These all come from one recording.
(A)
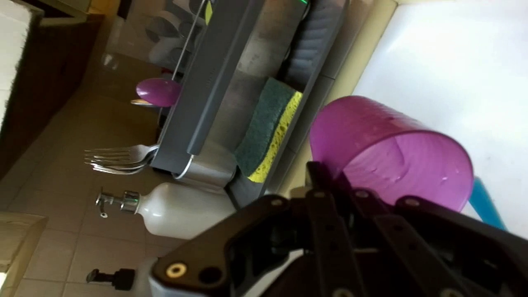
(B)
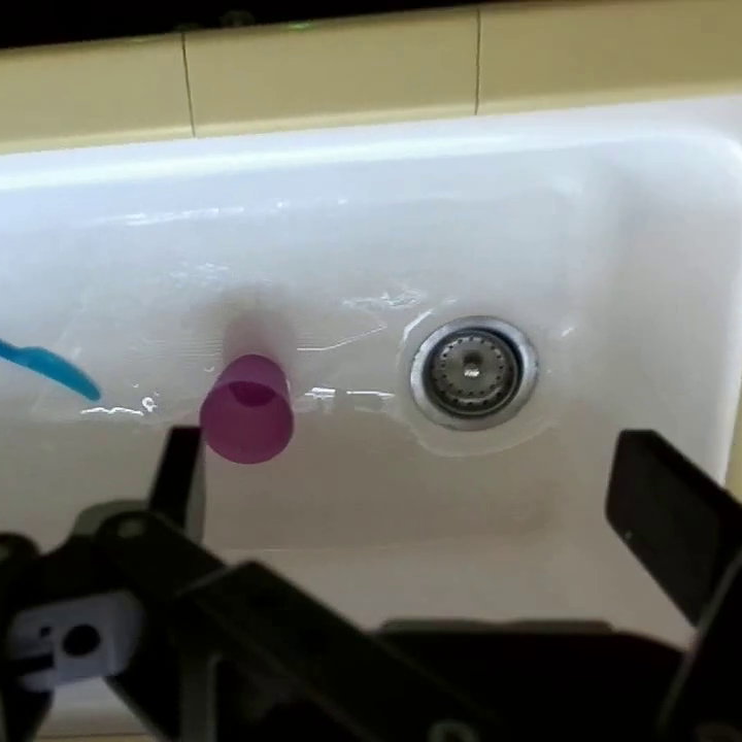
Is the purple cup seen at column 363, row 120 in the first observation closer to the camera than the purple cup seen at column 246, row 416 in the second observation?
Yes
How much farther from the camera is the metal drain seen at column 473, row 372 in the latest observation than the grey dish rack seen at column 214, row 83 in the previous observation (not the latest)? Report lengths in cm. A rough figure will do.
31 cm
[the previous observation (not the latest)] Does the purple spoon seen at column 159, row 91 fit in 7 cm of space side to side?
Yes
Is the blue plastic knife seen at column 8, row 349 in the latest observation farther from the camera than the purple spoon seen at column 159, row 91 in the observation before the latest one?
Yes
